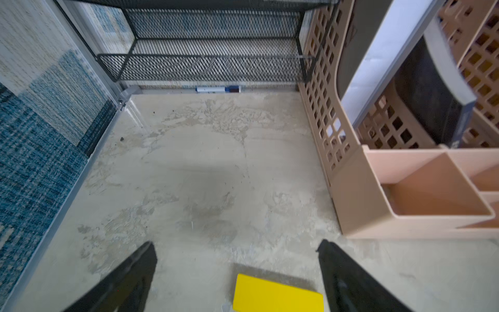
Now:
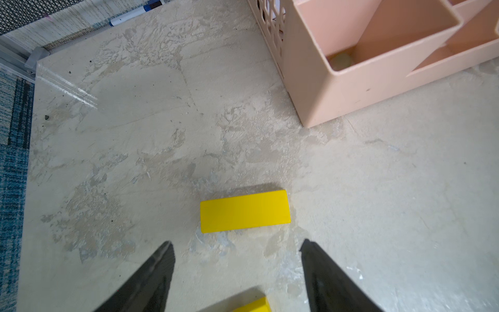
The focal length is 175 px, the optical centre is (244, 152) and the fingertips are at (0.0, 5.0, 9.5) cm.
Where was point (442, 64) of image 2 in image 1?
[473, 232]
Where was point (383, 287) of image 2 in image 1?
out of view
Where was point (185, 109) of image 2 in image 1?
[239, 178]
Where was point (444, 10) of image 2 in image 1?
[477, 199]
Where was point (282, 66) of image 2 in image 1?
[332, 177]
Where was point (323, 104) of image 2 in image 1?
[371, 229]
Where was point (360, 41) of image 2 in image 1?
[400, 182]
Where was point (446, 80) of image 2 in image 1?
[473, 241]
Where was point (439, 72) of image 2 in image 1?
[468, 235]
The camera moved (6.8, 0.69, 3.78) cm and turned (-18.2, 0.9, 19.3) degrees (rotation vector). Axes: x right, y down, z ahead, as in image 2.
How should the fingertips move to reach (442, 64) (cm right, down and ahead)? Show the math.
Match in image 1: (473, 232)
Lens distortion: small, but non-square pixels can throw off triangulation
Estimated depth ~ 15.1 cm
Right of the camera ~ 17.2 cm
Down from the camera ~ -7.2 cm
Offset = (right, down, depth) - fingertips = (17.2, -7.2, 15.1) - (0.0, 5.0, 9.5) = (17.2, -12.2, 5.6) cm
Would closing now pinch that exact spot? no
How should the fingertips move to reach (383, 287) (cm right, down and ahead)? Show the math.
Match in image 1: out of view, so can't triangulate
Estimated depth ~ 15.4 cm
Right of the camera ~ 12.4 cm
Down from the camera ~ 11.2 cm
Offset = (right, down, depth) - fingertips = (12.4, 11.2, 15.4) - (0.0, 5.0, 9.5) = (12.4, 6.2, 5.9) cm
Would closing now pinch that exact spot? no
